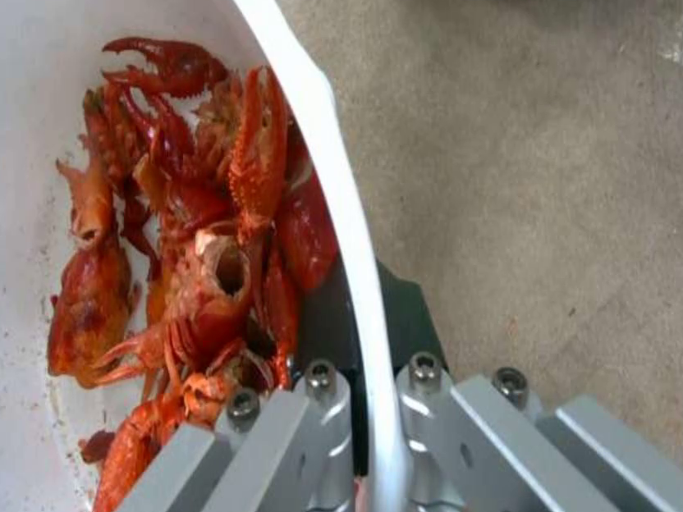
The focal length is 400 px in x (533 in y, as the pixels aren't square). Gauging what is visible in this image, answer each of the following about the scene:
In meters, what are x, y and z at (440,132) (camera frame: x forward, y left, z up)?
(0.694, -0.169, 0.159)

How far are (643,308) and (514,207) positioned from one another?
20.1cm

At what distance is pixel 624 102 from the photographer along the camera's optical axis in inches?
23.20

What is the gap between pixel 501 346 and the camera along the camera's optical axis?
67.1cm

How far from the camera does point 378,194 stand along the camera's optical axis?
29.50 inches

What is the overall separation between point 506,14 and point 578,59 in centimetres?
11.9

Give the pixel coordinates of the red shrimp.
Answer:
(206, 234)

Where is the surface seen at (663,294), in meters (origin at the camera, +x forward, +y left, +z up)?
(0.585, -0.451, -0.040)

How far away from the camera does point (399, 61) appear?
2.355ft

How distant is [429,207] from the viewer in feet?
2.326

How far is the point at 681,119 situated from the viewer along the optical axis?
565 millimetres

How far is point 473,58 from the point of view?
2.186 ft

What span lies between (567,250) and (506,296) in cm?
10.3

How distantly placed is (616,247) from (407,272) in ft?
1.022

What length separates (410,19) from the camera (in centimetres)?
70.6
